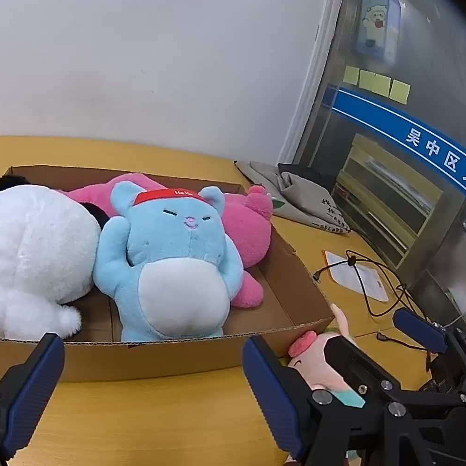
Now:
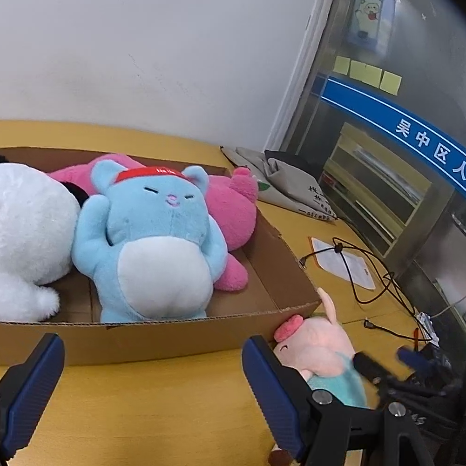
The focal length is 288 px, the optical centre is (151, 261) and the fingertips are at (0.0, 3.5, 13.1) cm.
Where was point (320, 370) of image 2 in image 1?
[333, 384]
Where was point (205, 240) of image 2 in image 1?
[223, 260]
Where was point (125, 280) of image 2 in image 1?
[145, 300]
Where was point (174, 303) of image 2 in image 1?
[193, 322]
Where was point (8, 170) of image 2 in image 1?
[30, 192]
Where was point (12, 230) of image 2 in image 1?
[36, 252]
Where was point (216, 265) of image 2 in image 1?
[233, 284]
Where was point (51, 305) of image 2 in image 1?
[73, 323]
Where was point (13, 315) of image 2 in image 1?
[37, 334]
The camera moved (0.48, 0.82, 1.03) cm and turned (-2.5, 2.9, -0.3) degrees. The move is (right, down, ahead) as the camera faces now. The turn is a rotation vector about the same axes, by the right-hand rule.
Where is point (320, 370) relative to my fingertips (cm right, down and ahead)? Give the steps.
Same point in image 1: (333, 384)
Lens distortion: too large to triangulate
Depth ≈ 23.7 cm
Right of the camera ≈ 16.8 cm
Down from the camera ≈ 10.9 cm
Offset = (right, down, depth) - fingertips = (16.8, 10.9, 23.7) - (0.0, 3.5, 13.1) = (16.8, 7.4, 10.6) cm
Between the fingers? no
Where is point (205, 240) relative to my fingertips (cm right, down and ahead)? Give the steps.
Same point in image 1: (223, 260)
Lens distortion: small
Without the rotation = (223, 260) rotated by (2.5, -2.9, 0.3) degrees = (208, 248)
Shift in y = 248 - 240 = 8 px, too small to triangulate
Depth ≈ 31.6 cm
Right of the camera = (x - centre x) · depth / focal length = (205 - 151) · 31.6 / 288 = 5.9 cm
Down from the camera = (y - centre y) · depth / focal length = (240 - 261) · 31.6 / 288 = -2.3 cm
Offset = (right, down, depth) - fingertips = (5.9, -2.3, 31.6) - (0.0, 3.5, 13.1) = (5.9, -5.8, 18.5) cm
Between the fingers? no
